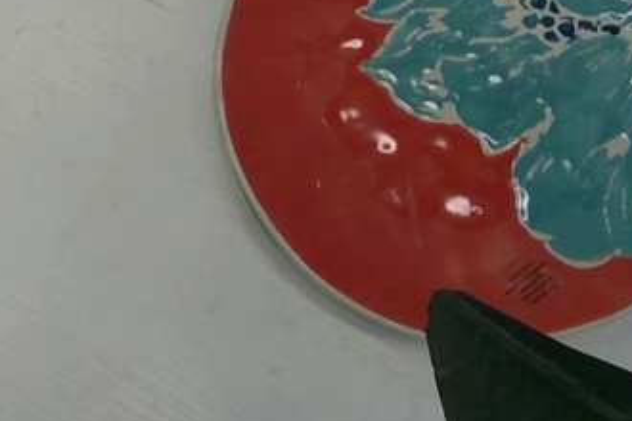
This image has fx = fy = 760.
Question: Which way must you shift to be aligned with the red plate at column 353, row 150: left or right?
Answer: Right

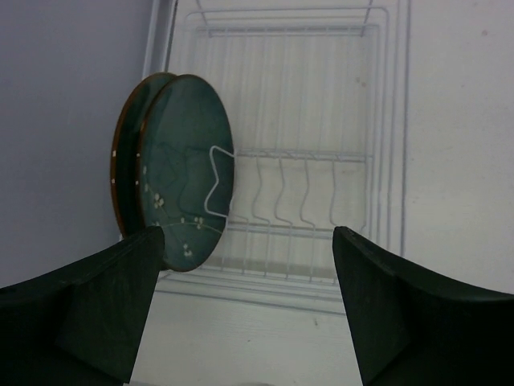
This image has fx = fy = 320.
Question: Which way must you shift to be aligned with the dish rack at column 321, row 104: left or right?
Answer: Right

